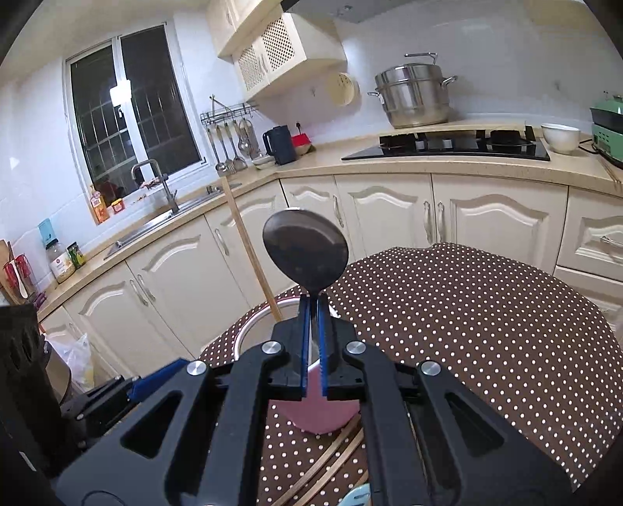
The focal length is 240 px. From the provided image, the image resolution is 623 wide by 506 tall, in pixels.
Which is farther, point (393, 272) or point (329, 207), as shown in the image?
point (329, 207)

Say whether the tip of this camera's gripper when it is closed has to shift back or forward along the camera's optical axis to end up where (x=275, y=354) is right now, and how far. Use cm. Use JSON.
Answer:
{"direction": "back", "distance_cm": 5.5}

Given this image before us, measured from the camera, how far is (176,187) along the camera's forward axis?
4.618ft

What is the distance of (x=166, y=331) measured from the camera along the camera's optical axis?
944 millimetres

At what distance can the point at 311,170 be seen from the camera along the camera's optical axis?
987mm

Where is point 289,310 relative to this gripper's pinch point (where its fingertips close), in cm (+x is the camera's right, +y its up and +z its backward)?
(-2.1, -2.2, -6.9)

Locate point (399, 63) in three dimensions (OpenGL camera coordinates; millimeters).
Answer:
(445, 905, -916)

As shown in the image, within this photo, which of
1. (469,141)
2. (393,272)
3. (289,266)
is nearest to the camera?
(289,266)

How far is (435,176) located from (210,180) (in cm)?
143.6

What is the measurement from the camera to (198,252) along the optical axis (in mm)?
1013

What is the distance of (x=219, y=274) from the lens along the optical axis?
3.578ft

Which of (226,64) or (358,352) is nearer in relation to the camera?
(358,352)

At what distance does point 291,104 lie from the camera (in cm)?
164.2

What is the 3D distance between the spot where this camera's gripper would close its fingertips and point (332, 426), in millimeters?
134

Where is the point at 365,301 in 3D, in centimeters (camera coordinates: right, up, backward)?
(7.4, -8.5, -32.3)

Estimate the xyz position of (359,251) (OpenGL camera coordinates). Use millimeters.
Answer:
(201, -44, -1020)

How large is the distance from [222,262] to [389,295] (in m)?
0.95

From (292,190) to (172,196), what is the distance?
29.28 inches

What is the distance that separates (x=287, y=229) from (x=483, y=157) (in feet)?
2.08

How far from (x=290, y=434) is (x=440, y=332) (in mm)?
195

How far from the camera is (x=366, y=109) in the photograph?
1231 mm

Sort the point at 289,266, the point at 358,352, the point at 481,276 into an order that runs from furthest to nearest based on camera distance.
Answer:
the point at 481,276, the point at 289,266, the point at 358,352

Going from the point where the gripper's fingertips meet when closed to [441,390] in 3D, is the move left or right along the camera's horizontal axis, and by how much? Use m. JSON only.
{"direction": "right", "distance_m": 0.037}

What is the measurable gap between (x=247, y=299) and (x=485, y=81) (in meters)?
1.59

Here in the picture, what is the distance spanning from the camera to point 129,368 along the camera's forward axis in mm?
829

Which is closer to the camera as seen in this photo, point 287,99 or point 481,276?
point 481,276

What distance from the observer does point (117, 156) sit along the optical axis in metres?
1.15
